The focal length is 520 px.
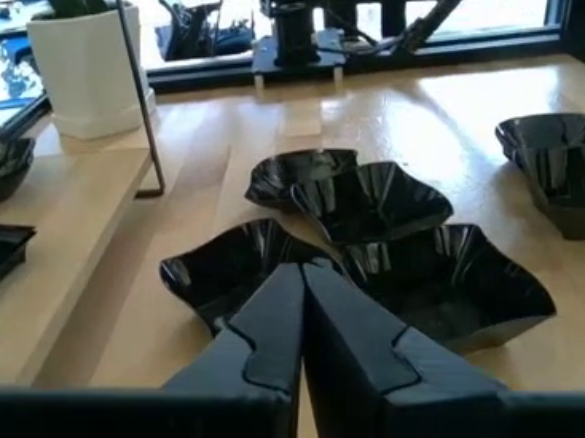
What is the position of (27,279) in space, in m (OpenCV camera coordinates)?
(-0.152, 0.035, 0.284)

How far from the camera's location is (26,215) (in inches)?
13.80

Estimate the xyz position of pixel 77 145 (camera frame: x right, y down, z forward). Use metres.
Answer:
(-0.253, -0.086, 0.580)

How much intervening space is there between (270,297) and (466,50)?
70.1 cm

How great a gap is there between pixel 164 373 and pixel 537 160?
1.036ft

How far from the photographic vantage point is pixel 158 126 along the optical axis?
0.620m

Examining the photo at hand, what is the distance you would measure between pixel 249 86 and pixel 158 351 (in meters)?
0.493

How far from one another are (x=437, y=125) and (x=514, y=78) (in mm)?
169

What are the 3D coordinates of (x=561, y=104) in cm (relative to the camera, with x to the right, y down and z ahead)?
(28.2, -12.2, 56.3)

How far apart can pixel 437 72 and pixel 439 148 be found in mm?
234

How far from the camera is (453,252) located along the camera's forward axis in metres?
0.312

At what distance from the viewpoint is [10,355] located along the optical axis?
0.233 meters

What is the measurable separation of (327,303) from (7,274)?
269mm

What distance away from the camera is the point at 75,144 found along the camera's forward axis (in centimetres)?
58.0

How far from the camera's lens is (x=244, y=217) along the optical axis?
1.384 ft

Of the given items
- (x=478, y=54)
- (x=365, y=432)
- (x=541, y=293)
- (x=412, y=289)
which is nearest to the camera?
(x=365, y=432)

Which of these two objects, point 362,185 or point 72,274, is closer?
point 72,274

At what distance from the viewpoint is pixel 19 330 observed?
0.813ft

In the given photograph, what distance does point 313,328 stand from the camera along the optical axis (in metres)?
0.084

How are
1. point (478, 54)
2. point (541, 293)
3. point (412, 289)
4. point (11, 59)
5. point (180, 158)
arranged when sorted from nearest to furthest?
1. point (541, 293)
2. point (412, 289)
3. point (180, 158)
4. point (478, 54)
5. point (11, 59)

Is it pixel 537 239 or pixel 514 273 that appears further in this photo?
pixel 537 239

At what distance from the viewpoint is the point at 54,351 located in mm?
302

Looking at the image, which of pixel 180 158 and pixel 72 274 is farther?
pixel 180 158
